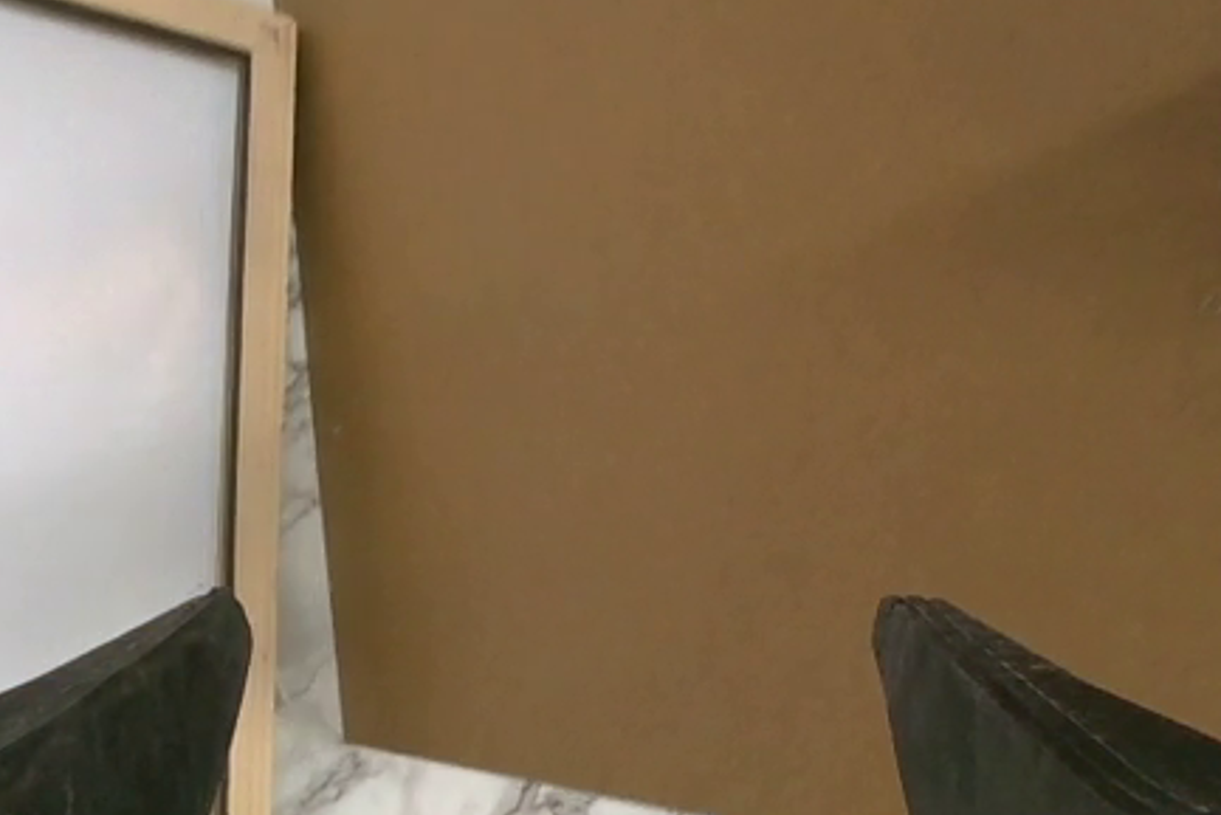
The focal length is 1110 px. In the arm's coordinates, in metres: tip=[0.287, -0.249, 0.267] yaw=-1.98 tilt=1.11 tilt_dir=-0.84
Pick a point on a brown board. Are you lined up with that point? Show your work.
Brown board: at (788, 263)
Going straight down, the gripper lands at: (76, 599)
Gap right in the picture ≈ 0.075 m
Gap up in the picture ≈ 0.069 m
Picture right, in the arm's axes = (cos(yaw), sin(yaw)) = (cos(-1.98), sin(-1.98)) = (-0.398, -0.917)
Picture up, in the arm's axes = (-sin(yaw), cos(yaw)) = (0.917, -0.398)
Move = gap right × picture right + gap up × picture up = 0.075 × (-0.398, -0.917) + 0.069 × (0.917, -0.398) = (0.033, -0.096) m
Goal = tip + move = (0.287, -0.249) + (0.033, -0.096) = (0.320, -0.345) m
Length of the move = √(0.033² + (-0.096)²) = 0.102 m
Lined up (within 0.02 m)? 0.102 ≥ 0.02, so no
